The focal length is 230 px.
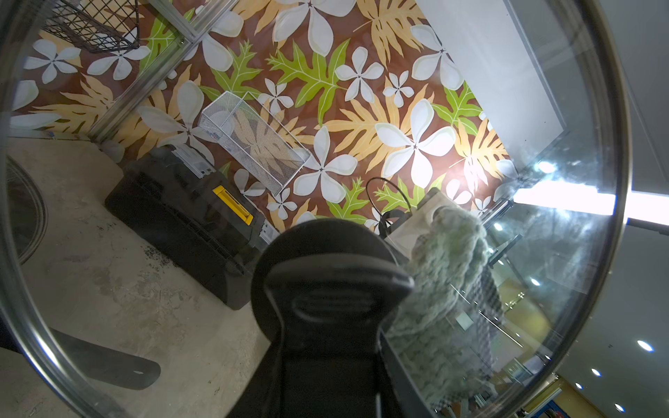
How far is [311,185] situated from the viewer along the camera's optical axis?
0.772 meters

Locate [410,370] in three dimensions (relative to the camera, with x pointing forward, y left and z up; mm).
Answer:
(140, -47, -92)

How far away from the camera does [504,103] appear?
2.596 ft

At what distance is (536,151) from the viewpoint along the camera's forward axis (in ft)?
2.769

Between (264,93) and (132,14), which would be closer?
(132,14)

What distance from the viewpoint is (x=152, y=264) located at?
0.520 m

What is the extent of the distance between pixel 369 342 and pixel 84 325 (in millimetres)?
493

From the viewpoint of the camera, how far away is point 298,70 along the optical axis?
0.710 meters

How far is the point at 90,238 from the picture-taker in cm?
44.8

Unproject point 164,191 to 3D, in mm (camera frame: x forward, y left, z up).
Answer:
(523, 376, 29)

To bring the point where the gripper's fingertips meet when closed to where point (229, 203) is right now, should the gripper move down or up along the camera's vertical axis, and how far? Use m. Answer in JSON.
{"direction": "up", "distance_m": 0.056}

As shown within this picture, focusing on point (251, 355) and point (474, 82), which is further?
point (474, 82)

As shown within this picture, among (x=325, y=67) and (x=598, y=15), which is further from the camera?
(x=325, y=67)

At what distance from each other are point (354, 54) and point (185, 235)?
2.194 feet

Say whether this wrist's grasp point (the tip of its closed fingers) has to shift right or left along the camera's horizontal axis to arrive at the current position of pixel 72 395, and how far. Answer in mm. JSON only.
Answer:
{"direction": "left", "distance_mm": 136}

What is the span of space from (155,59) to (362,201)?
713mm

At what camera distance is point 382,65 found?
72.6 centimetres

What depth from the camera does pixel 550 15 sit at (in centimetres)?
10.4

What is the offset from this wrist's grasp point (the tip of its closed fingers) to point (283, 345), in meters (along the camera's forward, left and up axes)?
(-0.021, 0.016, 0.009)

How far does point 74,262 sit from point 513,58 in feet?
4.038

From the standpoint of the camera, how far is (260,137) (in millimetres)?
734

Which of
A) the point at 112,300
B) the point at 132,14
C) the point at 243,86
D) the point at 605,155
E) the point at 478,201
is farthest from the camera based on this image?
the point at 478,201

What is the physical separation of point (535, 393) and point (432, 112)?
30.73 inches

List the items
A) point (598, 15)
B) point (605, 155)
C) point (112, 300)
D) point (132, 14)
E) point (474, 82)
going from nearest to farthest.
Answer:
point (598, 15) < point (605, 155) < point (112, 300) < point (132, 14) < point (474, 82)

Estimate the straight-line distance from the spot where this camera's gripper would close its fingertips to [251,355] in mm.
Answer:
593

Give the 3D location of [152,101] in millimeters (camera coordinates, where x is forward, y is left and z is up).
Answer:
(694, 536, 290)

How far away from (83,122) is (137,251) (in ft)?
1.331
